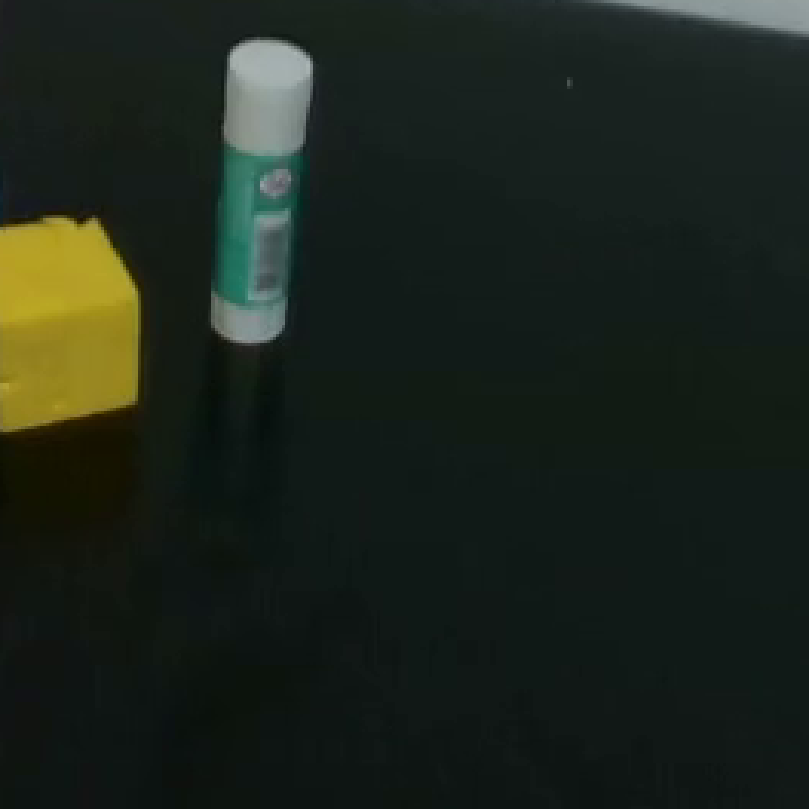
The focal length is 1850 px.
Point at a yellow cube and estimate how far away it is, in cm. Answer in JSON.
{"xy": [47, 289], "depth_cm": 37.2}
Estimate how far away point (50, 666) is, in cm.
33.9
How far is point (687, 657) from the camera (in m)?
0.366
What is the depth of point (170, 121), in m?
0.470
